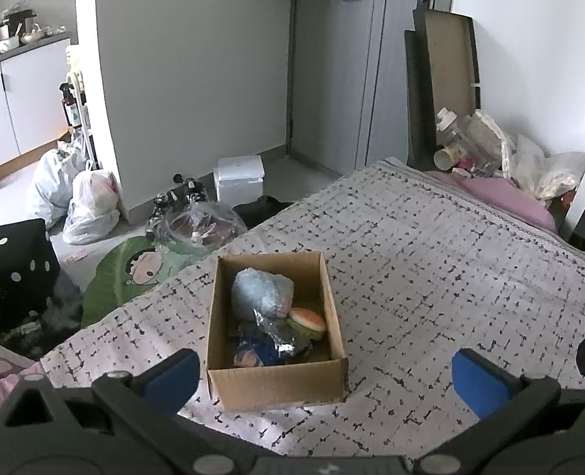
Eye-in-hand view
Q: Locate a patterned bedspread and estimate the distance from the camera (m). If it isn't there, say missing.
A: column 435, row 266, 0.666 m
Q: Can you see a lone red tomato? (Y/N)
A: N
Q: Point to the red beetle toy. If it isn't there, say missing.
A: missing
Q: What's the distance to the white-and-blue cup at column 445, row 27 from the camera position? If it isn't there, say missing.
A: missing
